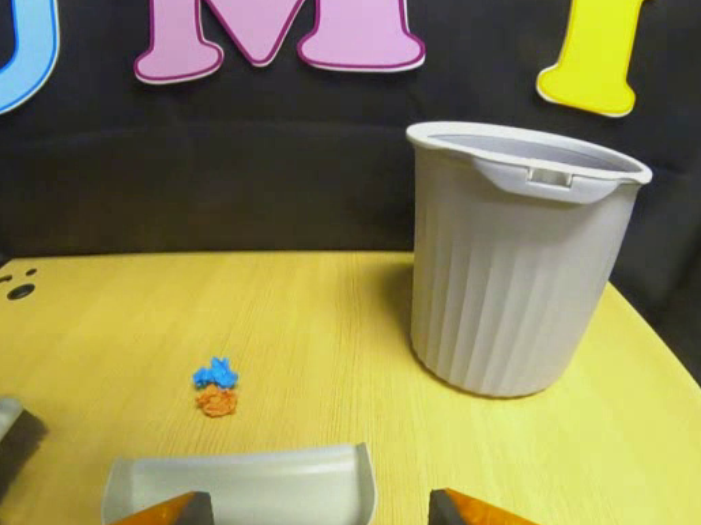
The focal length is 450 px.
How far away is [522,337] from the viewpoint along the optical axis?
0.349 metres

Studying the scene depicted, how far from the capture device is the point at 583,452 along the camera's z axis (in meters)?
0.322

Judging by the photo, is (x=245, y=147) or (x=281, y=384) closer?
(x=281, y=384)

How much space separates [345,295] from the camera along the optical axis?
57.5 centimetres

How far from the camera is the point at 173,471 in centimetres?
28.9

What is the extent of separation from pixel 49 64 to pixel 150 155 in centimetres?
23.2

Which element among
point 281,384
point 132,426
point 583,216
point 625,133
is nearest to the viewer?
point 583,216

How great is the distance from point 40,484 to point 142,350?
21.9cm

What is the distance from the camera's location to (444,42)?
1.566 feet

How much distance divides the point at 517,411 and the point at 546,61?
0.494m

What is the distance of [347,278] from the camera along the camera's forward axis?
62.0 centimetres

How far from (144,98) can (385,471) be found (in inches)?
22.49

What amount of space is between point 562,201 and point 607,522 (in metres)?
0.291

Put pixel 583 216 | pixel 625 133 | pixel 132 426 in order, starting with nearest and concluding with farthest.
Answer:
pixel 583 216 < pixel 132 426 < pixel 625 133

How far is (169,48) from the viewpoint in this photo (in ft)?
1.499

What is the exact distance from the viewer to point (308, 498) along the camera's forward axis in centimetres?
28.0

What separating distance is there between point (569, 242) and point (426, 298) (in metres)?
0.149

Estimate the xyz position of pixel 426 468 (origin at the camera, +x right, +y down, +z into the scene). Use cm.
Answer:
(6.6, 19.1, 31.9)

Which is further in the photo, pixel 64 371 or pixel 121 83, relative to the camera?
pixel 121 83

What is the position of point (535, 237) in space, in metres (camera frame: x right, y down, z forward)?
(0.136, -0.024, 0.300)

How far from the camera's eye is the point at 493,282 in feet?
1.093

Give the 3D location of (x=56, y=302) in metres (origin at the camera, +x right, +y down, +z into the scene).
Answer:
(-0.435, 0.055, 0.538)

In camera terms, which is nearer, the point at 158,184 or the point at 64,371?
the point at 64,371
